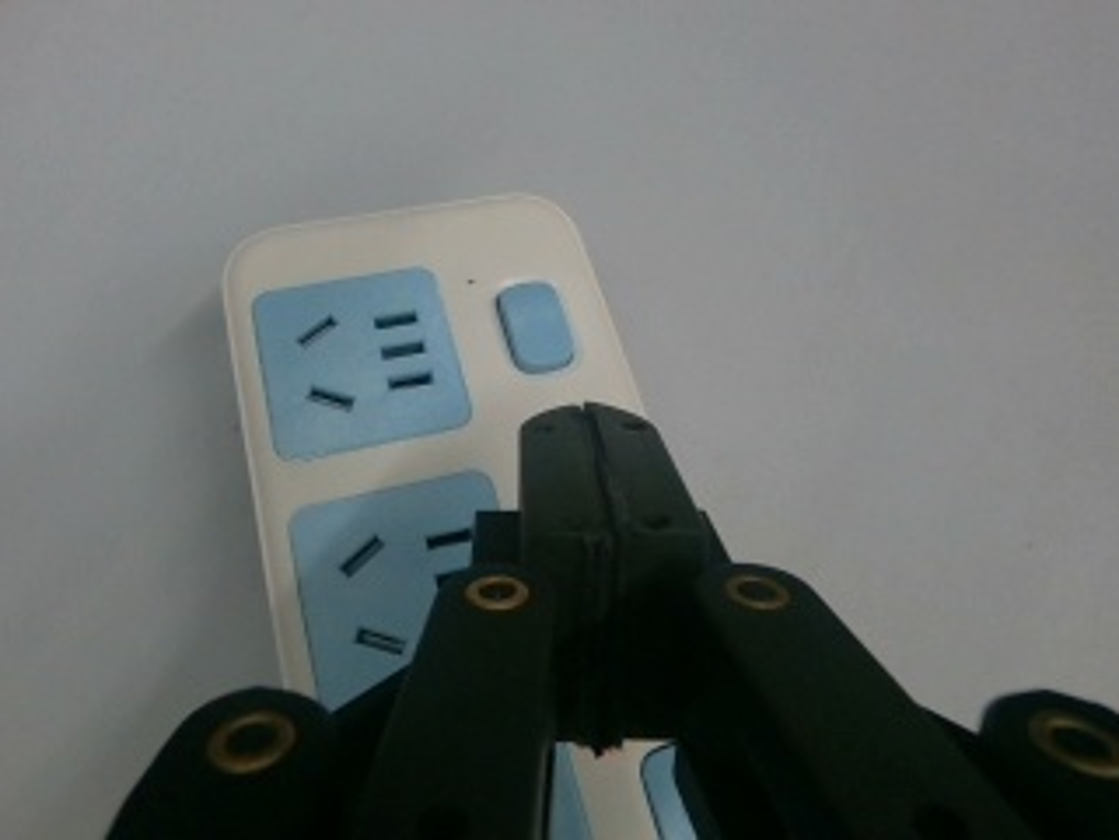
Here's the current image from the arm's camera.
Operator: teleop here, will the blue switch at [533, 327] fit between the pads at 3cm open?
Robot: Yes.
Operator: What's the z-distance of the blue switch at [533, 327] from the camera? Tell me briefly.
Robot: The blue switch at [533, 327] has a depth from the camera of 14.1cm.
